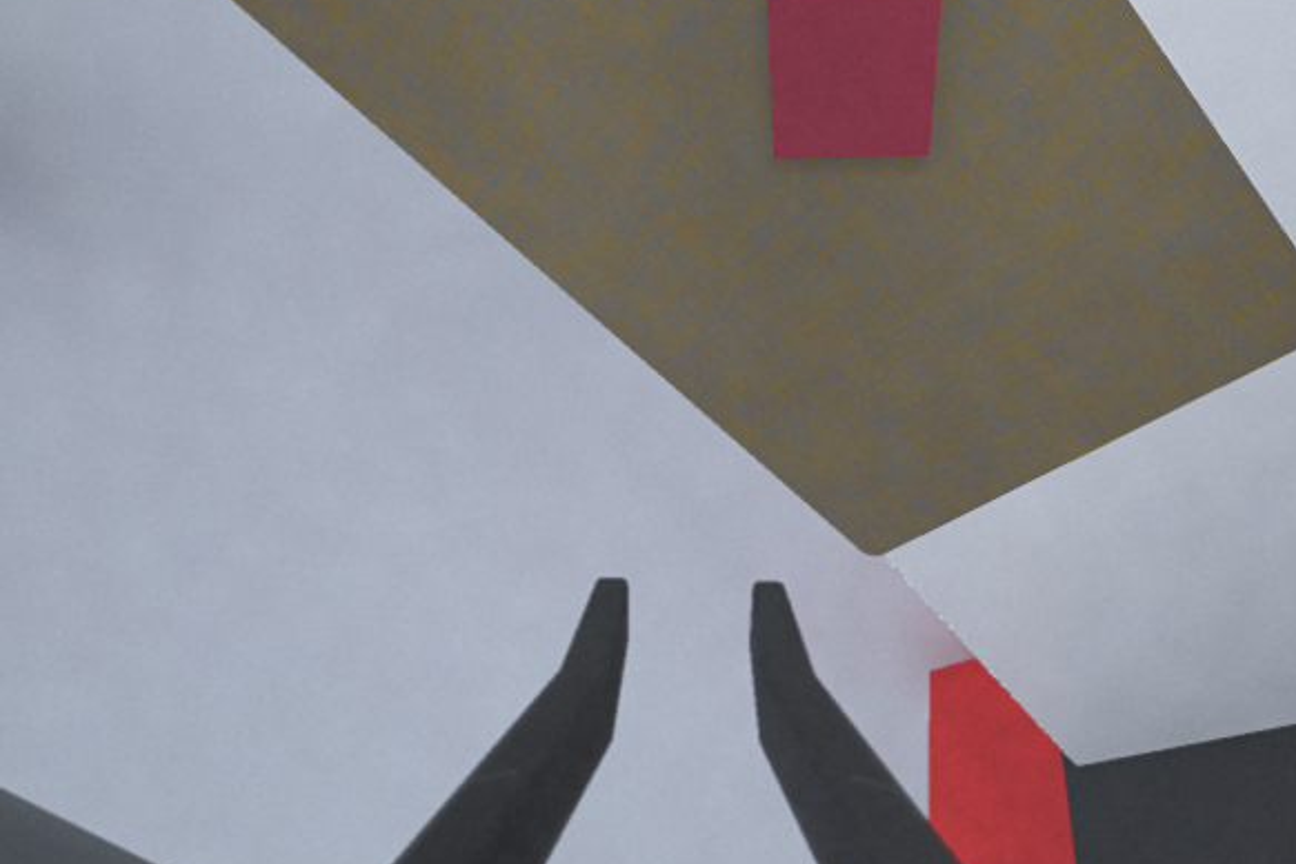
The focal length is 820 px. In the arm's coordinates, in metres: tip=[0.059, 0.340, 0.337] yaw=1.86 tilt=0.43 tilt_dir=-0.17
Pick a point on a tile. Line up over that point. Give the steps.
Tile: at (854, 65)
Going straight down, the gripper lands at: (839, 83)
Offset right in the picture ≈ 0.004 m
Offset up in the picture ≈ 0.008 m
Picture right, in the arm's axes = (cos(yaw), sin(yaw)) = (cos(1.86), sin(1.86)) = (-0.285, 0.958)
Picture up, in the arm's axes = (-sin(yaw), cos(yaw)) = (-0.958, -0.285)
Move = offset right × picture right + offset up × picture up = 0.004 × (-0.285, 0.958) + 0.008 × (-0.958, -0.285) = (-0.009, 0.002) m
New position = tip + move = (0.059, 0.340) + (-0.009, 0.002) = (0.050, 0.342) m
Length of the move = √((-0.009)² + 0.002²) = 0.009 m
Already lined up (within 0.02 m)? 0.009 < 0.02, so yes
